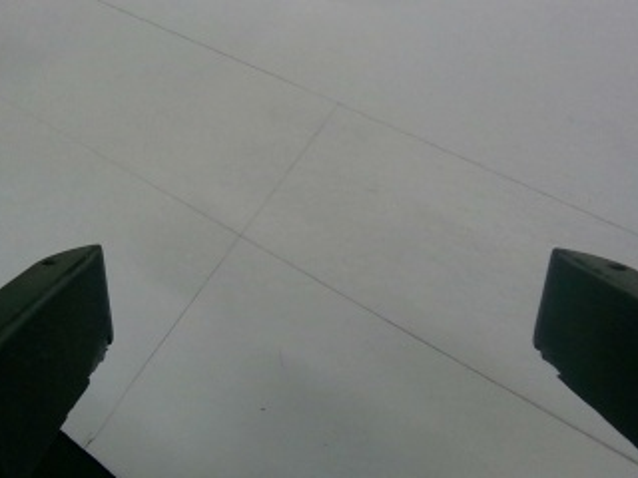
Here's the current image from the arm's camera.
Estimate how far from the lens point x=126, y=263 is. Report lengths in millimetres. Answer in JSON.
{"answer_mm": 196}

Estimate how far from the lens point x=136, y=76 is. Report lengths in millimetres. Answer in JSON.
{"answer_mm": 245}

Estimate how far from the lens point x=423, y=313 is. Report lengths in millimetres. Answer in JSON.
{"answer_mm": 190}

